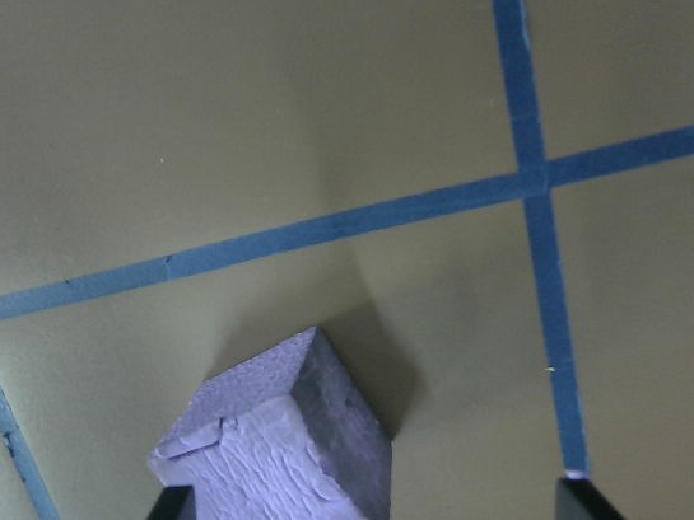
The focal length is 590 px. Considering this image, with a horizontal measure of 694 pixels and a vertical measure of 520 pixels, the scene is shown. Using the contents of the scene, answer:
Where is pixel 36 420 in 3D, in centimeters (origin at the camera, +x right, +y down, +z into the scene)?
(-13.8, 7.1, 25.5)

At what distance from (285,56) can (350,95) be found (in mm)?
26

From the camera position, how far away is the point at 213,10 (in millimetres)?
201

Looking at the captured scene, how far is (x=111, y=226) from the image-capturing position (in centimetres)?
22.6

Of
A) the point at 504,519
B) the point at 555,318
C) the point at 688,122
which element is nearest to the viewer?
the point at 688,122

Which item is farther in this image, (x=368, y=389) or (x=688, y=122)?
(x=368, y=389)

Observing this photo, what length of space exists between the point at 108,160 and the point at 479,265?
143 mm

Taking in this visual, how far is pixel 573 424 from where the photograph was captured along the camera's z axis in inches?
9.26

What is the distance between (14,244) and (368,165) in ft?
0.474

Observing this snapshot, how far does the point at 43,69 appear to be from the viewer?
0.692ft

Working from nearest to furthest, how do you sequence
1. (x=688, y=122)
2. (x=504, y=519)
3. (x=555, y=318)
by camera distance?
(x=688, y=122)
(x=555, y=318)
(x=504, y=519)

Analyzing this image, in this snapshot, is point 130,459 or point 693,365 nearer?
point 693,365

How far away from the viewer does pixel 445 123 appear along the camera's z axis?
20.6 centimetres

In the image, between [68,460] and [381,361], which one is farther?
[68,460]

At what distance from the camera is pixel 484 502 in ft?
0.816

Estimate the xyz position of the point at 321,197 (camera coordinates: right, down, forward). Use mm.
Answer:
(-9, -23, 217)

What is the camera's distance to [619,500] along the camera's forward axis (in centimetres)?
24.3

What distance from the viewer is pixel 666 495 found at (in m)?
0.241

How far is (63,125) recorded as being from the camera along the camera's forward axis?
216 mm

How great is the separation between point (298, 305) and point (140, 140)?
0.085m

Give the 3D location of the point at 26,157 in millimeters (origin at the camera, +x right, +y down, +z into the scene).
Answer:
(-122, -39, 221)

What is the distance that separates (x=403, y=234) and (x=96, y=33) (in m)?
0.130

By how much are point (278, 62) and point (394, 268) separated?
0.085m
